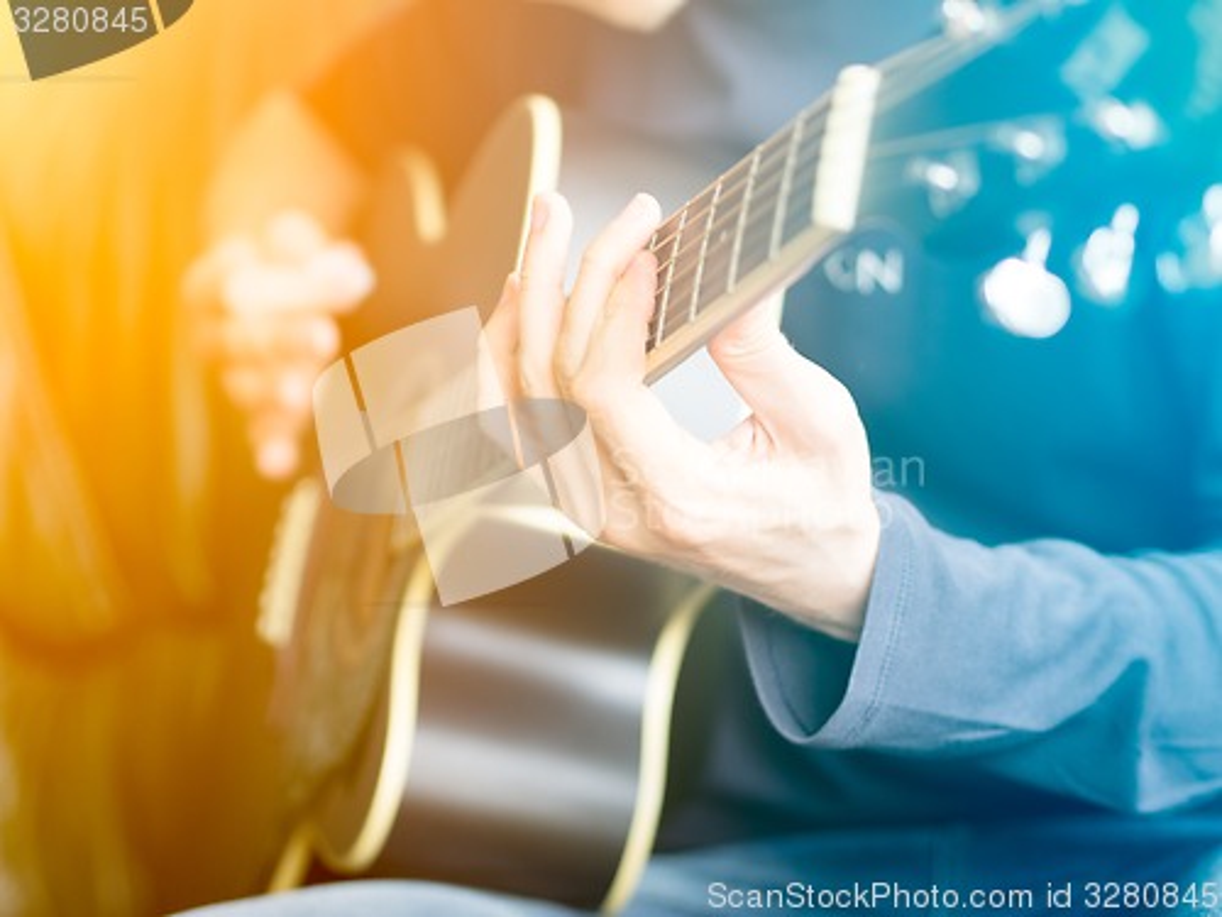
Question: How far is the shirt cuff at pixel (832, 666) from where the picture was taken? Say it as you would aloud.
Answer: Eight hundred sixty-five millimetres.

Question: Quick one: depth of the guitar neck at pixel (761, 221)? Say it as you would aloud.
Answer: Seven hundred seventy-five millimetres.

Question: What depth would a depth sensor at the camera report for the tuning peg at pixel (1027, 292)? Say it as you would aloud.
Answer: Nine hundred millimetres.

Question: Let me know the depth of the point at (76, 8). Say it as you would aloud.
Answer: Nine hundred ninety-eight millimetres.

